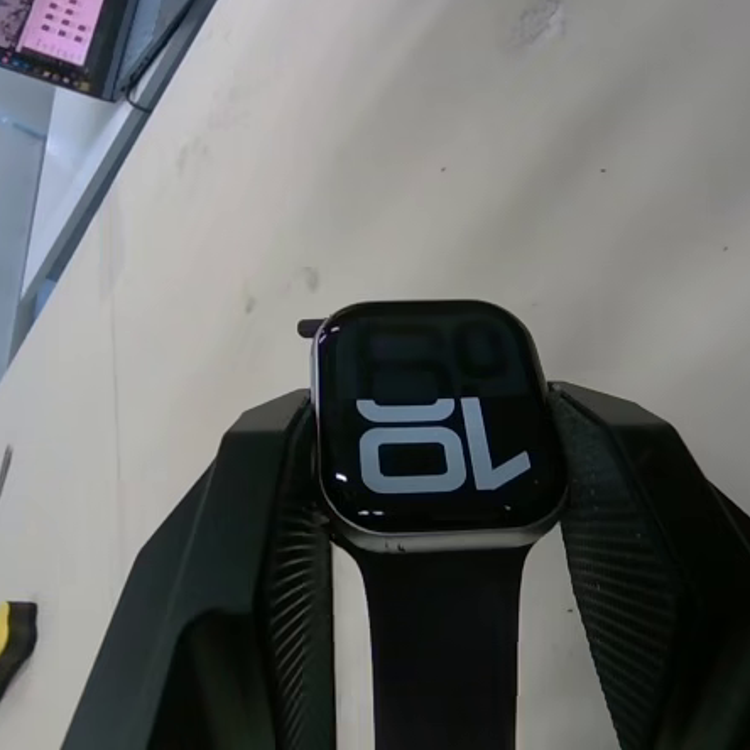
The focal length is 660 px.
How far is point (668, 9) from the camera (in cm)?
19.6
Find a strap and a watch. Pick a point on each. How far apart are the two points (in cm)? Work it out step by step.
Strap: pixel (441, 607), depth: about 8.1 cm
Watch: pixel (438, 445), depth: about 8.5 cm
Difference in the image plane: about 2.0 cm
Depth difference = 8.5 - 8.1 = 0.4 cm
Straight-line distance = sqrt(difference in the image plane^2 + depth difference^2) = sqrt(2.0^2 + 0.4^2) = 2.0 cm
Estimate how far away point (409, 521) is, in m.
0.08
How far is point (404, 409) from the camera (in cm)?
8.8
